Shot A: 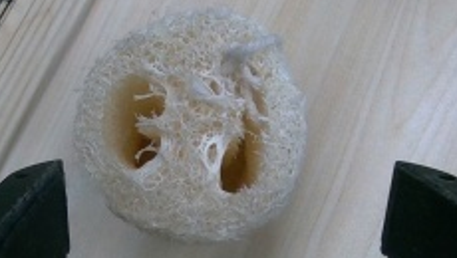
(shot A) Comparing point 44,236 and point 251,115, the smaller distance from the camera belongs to point 44,236.
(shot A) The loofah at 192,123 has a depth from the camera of 11.1 centimetres.
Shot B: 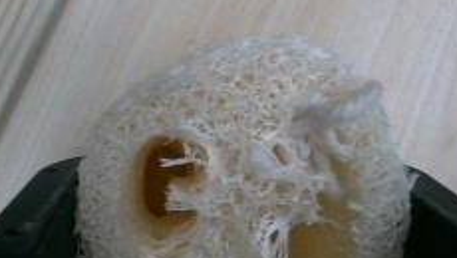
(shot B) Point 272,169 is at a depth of 6.4 centimetres.
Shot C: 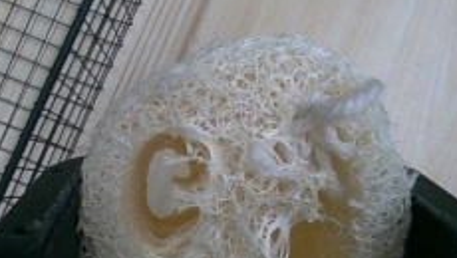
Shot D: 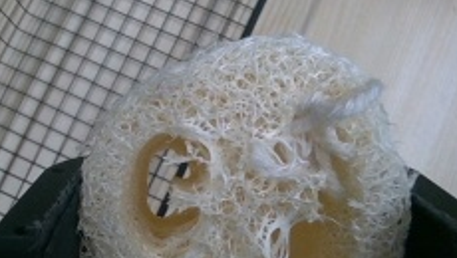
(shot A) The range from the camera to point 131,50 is 11.2 centimetres.
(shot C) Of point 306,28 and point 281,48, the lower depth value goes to point 281,48.
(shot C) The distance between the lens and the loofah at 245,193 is 6.5 centimetres.
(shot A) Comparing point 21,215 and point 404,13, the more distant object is point 404,13.
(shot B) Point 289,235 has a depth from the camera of 6.9 centimetres.
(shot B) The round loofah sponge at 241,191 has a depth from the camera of 6.5 centimetres.
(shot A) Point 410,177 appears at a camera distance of 9.3 centimetres.
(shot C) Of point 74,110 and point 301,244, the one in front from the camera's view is point 301,244.
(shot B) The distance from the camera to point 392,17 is 16.8 centimetres.
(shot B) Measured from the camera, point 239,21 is 16.2 centimetres away.
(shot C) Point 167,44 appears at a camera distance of 24.5 centimetres.
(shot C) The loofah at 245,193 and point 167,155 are 1.3 centimetres apart.
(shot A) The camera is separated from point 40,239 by 7.9 centimetres.
